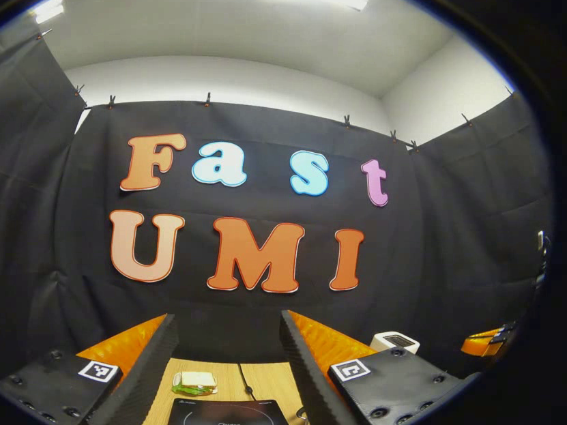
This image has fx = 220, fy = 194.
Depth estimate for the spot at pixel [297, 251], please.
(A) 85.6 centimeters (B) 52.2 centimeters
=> A
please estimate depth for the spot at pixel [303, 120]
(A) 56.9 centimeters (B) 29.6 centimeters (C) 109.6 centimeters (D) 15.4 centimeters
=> C
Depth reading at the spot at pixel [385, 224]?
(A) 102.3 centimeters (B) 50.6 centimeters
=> A
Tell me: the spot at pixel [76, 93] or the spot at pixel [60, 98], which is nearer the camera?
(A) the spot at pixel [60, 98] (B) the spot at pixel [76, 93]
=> A
